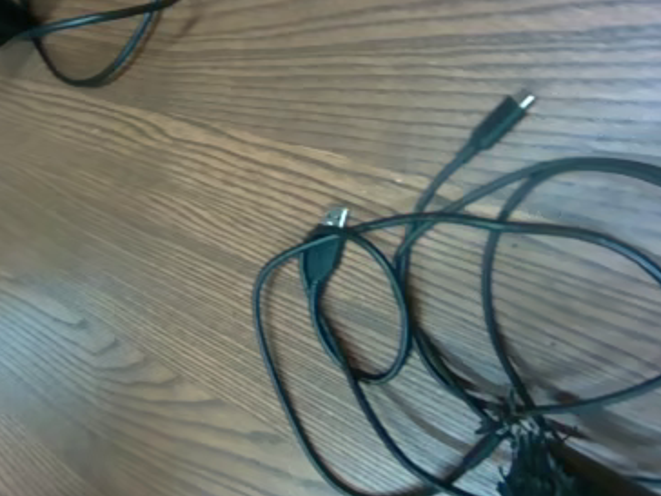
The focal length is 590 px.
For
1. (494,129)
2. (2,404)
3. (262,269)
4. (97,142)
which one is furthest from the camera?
(2,404)

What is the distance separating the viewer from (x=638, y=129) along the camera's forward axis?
0.260 meters

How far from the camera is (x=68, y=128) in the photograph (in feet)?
1.380

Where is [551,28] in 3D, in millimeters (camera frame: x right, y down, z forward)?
(93, -95, 273)

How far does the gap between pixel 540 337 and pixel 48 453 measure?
15.10 inches

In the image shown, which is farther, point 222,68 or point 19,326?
point 19,326

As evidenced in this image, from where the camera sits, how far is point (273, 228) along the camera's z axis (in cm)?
34.1

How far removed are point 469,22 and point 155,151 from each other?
20.7cm

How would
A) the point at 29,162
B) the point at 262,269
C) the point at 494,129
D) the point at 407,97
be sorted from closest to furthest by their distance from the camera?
the point at 494,129
the point at 407,97
the point at 262,269
the point at 29,162

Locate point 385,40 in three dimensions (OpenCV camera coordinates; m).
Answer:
(0.027, -0.105, 0.306)

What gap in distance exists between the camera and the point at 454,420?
0.979 ft

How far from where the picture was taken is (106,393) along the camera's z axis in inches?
16.23

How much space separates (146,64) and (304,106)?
0.129 meters

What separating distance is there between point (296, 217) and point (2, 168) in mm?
294

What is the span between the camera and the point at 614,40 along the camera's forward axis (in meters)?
0.263

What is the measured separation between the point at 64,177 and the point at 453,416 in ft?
1.051

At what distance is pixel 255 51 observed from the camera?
34.2cm

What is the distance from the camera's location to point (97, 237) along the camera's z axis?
41.0 centimetres

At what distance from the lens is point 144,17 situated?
378 mm

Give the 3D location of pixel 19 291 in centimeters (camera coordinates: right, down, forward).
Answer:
(-26.1, 3.7, 45.9)

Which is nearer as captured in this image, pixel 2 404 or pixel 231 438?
pixel 231 438

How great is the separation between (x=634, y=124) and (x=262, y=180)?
0.593ft

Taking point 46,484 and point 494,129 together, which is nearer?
point 494,129
